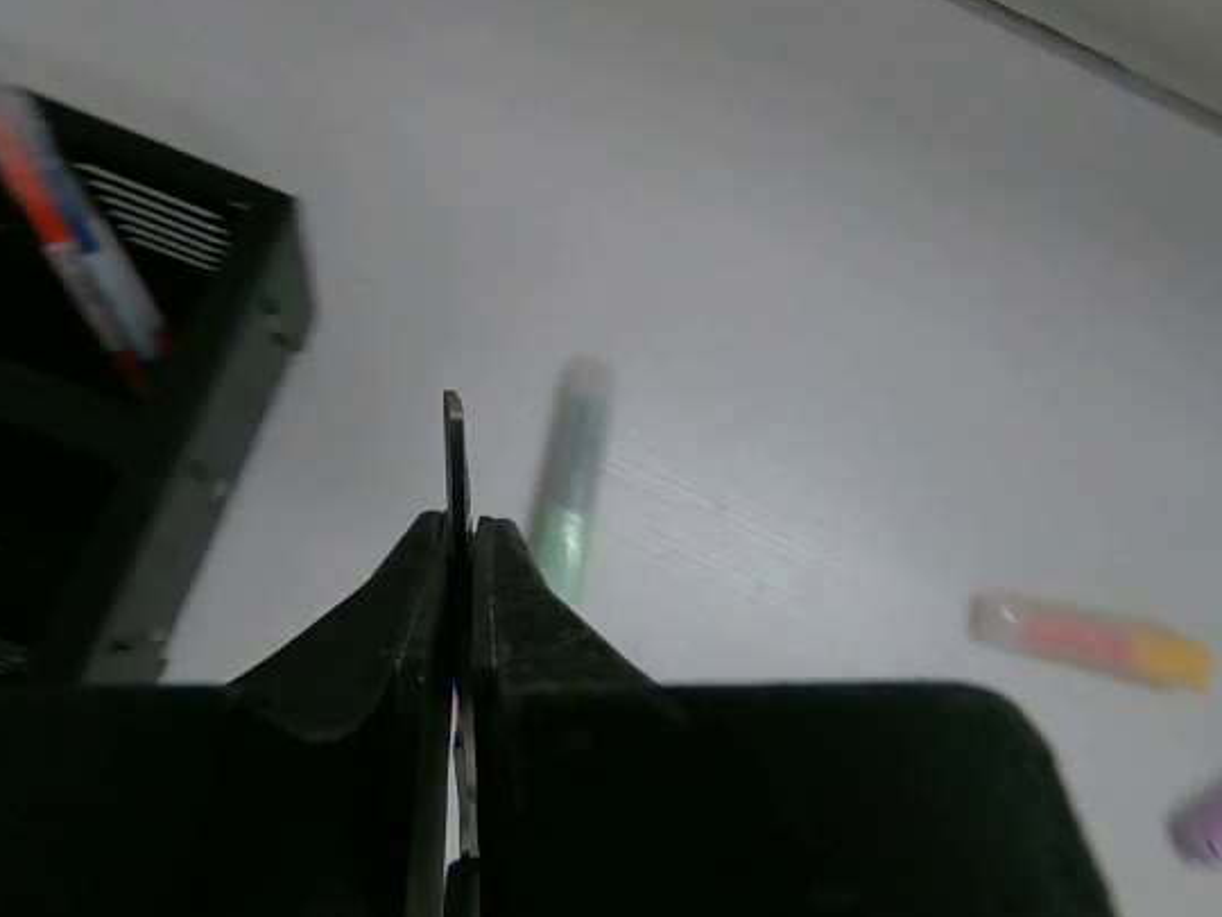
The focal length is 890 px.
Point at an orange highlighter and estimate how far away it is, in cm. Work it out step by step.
Pixel: (1139, 650)
Edge pixels: (1086, 667), (1099, 612)
Apparent span = sqrt((1099 - 1086)^2 + (667 - 612)^2) = 57 px
Real span ≈ 2.8 cm
Depth = focal length * real span / apparent span = 890 * 2.8 / 57 = 43.7 cm
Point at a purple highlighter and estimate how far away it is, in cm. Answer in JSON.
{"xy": [1189, 820], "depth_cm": 43.5}
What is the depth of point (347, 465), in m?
0.41
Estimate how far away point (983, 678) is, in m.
0.44
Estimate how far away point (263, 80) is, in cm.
43.7
